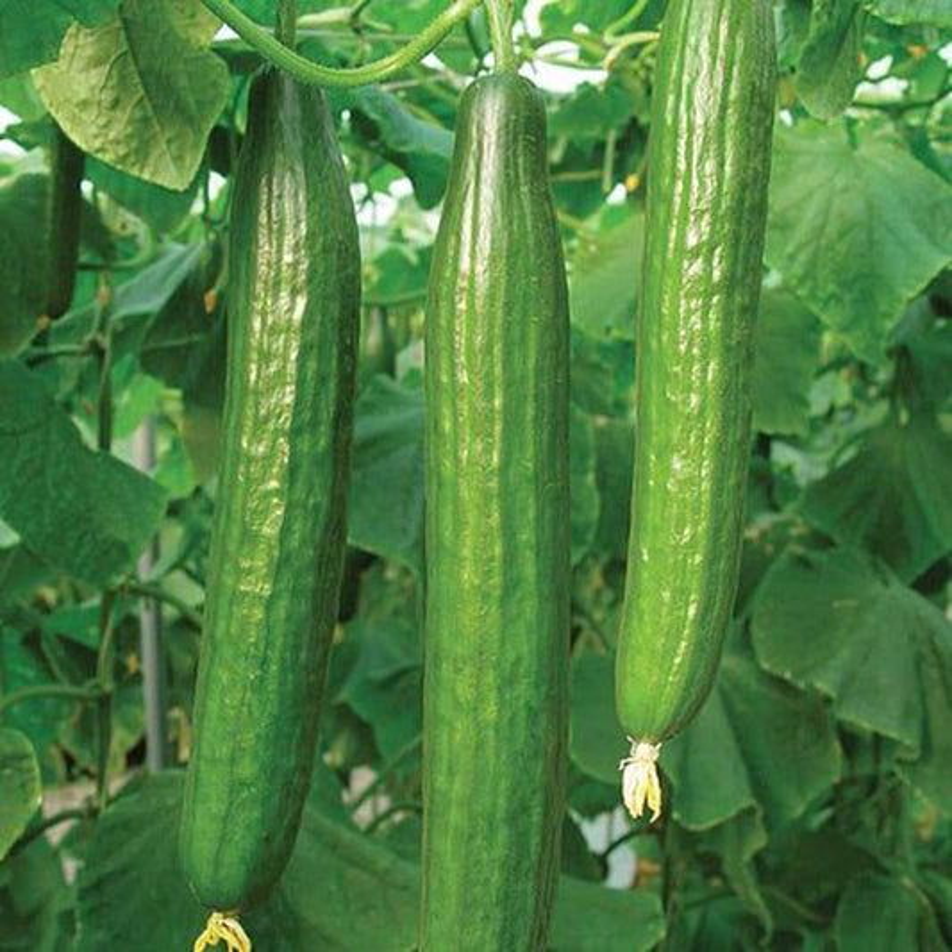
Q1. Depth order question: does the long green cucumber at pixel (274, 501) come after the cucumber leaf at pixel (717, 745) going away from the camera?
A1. no

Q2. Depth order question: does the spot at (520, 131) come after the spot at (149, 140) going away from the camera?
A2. no

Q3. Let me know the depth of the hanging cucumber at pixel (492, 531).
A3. Along the camera's viewing axis, the hanging cucumber at pixel (492, 531) is 933 mm out.

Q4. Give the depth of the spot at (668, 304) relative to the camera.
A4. Measured from the camera, the spot at (668, 304) is 922 mm away.

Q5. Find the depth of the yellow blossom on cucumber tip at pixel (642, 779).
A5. Measured from the camera, the yellow blossom on cucumber tip at pixel (642, 779) is 907 mm away.

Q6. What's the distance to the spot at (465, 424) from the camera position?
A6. The range from the camera to the spot at (465, 424) is 939 mm.

